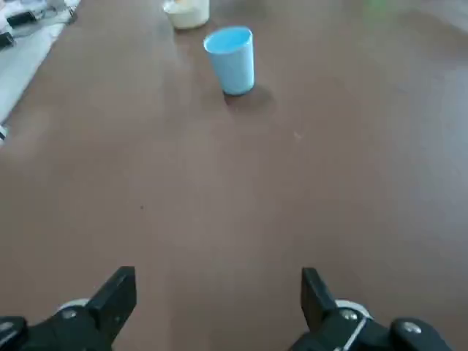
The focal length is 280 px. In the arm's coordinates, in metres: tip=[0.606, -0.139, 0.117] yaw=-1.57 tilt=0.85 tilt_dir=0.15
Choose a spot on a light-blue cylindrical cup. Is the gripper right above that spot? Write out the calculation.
Light-blue cylindrical cup: pixel (231, 69)
Going straight down, the gripper lands at: (250, 326)
Error right in the image ≈ -0.013 m
Error up in the image ≈ 0.355 m
Image right, in the arm's axes = (cos(yaw), sin(yaw)) = (cos(-1.57), sin(-1.57)) = (0.001, -1.000)
Image up, in the arm's axes = (-sin(yaw), cos(yaw)) = (1.000, 0.001)
Move = error right × image right + error up × image up = -0.013 × (0.001, -1.000) + 0.355 × (1.000, 0.001) = (0.355, 0.013) m
New position = tip + move = (0.606, -0.139) + (0.355, 0.013) = (0.961, -0.126) m
Distance to move = √(0.355² + 0.013²) = 0.355 m
Lined up (within 0.02 m)? 0.355 ≥ 0.02, so no
